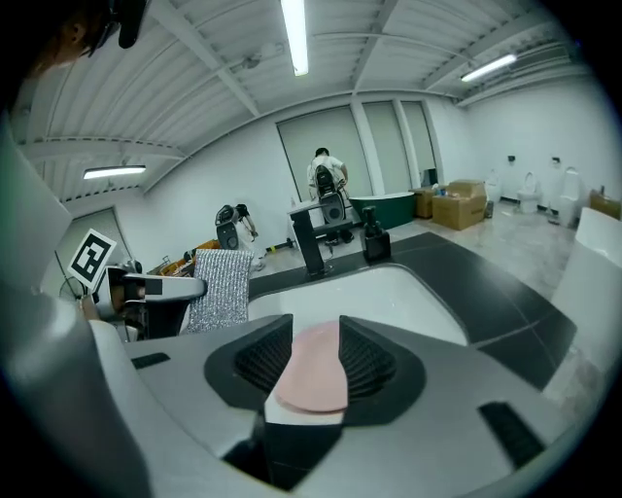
> In the actual world, the spot at (x=210, y=170) is how far from the spot at (x=322, y=136)? (in meters) Reply in plain English.
It's about 2.41 metres.
> Of the spot at (x=362, y=188) and the spot at (x=441, y=195), which sits deeper in the scene? Reply in plain English.
Looks like the spot at (x=362, y=188).
> depth of the spot at (x=436, y=301)
(in meters) Reply in plain English.
It's 0.21 metres away.
> distance camera the spot at (x=204, y=212)
(in meters) Reply in plain English.
About 2.85 metres from the camera.
> Along the viewing direction, how far away is the spot at (x=322, y=136)? (in meters) Reply in plain English.
Maybe 2.48 metres.
> How far is the spot at (x=441, y=195) away from the spot at (x=204, y=212)? (in meters) Reply in plain English.
Just about 4.60 metres.
> Distance of the spot at (x=210, y=170) from the lens? (in meters) Reply in plain English.
The spot at (x=210, y=170) sits about 2.56 metres away.
> What's the depth of the spot at (x=317, y=219) in this frame? (in meters) Reply in plain English.
It's 2.48 metres away.
